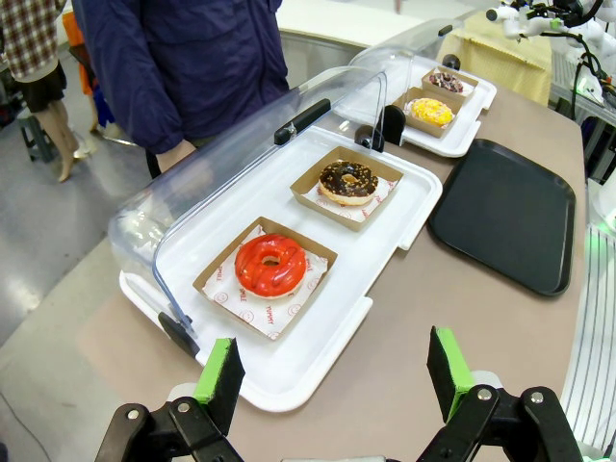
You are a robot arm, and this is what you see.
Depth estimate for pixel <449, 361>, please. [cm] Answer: 11.7 centimeters.
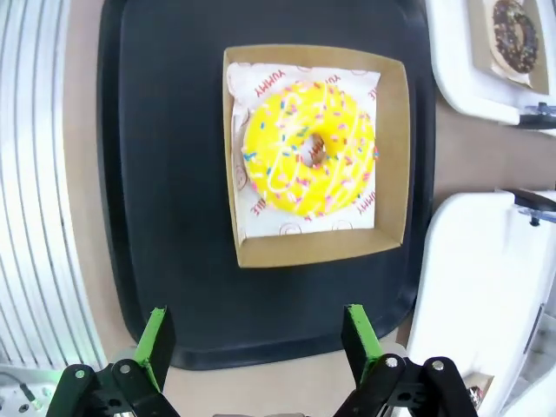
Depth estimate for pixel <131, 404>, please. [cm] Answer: 7.6 centimeters.
